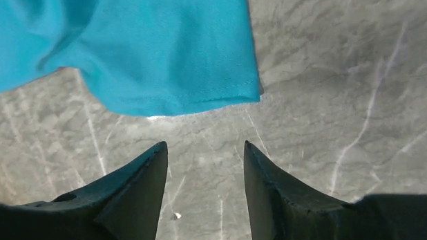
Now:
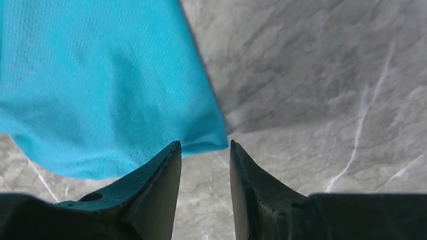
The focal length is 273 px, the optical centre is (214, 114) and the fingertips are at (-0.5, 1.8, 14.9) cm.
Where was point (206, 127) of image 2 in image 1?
[244, 83]
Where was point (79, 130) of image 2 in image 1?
[142, 69]
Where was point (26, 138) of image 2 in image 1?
[94, 74]
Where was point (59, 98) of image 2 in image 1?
[131, 42]
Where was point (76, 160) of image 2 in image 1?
[131, 96]
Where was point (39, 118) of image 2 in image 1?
[111, 56]
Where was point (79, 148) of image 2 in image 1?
[138, 84]
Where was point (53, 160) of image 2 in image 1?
[113, 93]
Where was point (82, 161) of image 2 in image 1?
[136, 98]
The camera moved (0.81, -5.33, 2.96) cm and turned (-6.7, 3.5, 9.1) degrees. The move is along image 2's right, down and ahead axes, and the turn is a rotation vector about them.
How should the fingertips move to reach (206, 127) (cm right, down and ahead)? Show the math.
Same point in image 1: (244, 83)
Lens distortion: small
Without the rotation = (244, 83) rotated by (6.7, -3.5, -9.1) degrees = (220, 47)
Shift in y = 47 - 127 = -80 px
Pixels from centre = 47 - 114 = -67 px
Depth = (focal length · move down - pixels from centre · move ahead) / shift = (273 · (-5.33) - (-67) · 2.96) / (-80) = (-1455.09 - (-198.32)) / (-80) = -1256.77 / (-80) = 15.7 cm
Right of the camera = (x - centre x) · depth / focal length = (206 - 214) · 15.7 / 273 = -0.5 cm
Down from the camera = (y - centre y) · depth / focal length = (127 - 114) · 15.7 / 273 = 0.7 cm
Offset = (right, down, depth) - fingertips = (-0.5, 0.7, 15.7) - (-0.5, 1.8, 14.9) = (0.0, -1.1, 0.8) cm
Between the fingers? maybe
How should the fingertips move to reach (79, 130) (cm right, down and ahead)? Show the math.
Same point in image 1: (142, 69)
Lens distortion: small
Without the rotation = (142, 69) rotated by (6.7, -3.5, -9.1) degrees = (113, 48)
Shift in y = 48 - 130 = -82 px
Pixels from centre = 48 - 114 = -66 px
Depth = (focal length · move down - pixels from centre · move ahead) / shift = (273 · (-5.33) - (-66) · 2.96) / (-82) = (-1455.09 - (-195.36)) / (-82) = -1259.73 / (-82) = 15.4 cm
Right of the camera = (x - centre x) · depth / focal length = (79 - 214) · 15.4 / 273 = -7.6 cm
Down from the camera = (y - centre y) · depth / focal length = (130 - 114) · 15.4 / 273 = 0.9 cm
Offset = (right, down, depth) - fingertips = (-7.6, 0.9, 15.4) - (-0.5, 1.8, 14.9) = (-7.1, -0.9, 0.5) cm
Between the fingers? no
